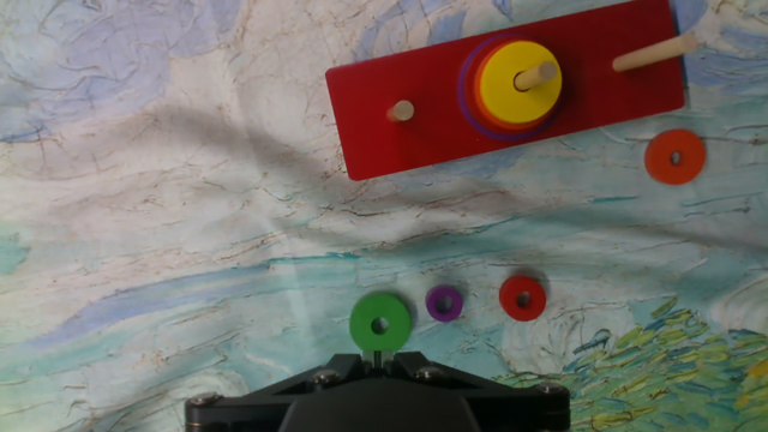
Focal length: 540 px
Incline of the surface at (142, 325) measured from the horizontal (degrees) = 0
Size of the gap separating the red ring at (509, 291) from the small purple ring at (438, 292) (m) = 0.021
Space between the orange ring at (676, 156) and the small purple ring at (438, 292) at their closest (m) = 0.121
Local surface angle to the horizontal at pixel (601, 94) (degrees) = 1
